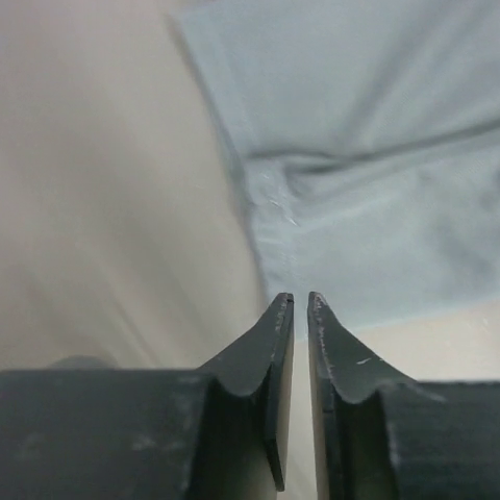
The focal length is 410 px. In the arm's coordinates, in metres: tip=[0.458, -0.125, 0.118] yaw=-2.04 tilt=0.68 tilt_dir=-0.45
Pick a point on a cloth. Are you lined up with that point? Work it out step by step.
Cloth: pixel (424, 150)
Where the gripper would land if lowered vertically: (304, 252)
Gap right in the image ≈ 0.068 m
Gap up in the image ≈ 0.058 m
Image right, in the arm's axes = (cos(yaw), sin(yaw)) = (cos(-2.04), sin(-2.04)) = (-0.452, -0.892)
Image up, in the arm's axes = (-sin(yaw), cos(yaw)) = (0.892, -0.452)
Move = gap right × image right + gap up × image up = 0.068 × (-0.452, -0.892) + 0.058 × (0.892, -0.452) = (0.021, -0.087) m
Target = tip + move = (0.458, -0.125) + (0.021, -0.087) = (0.479, -0.212) m
Distance to move = √(0.021² + (-0.087)²) = 0.089 m
Lined up (within 0.02 m)? 0.089 ≥ 0.02, so no
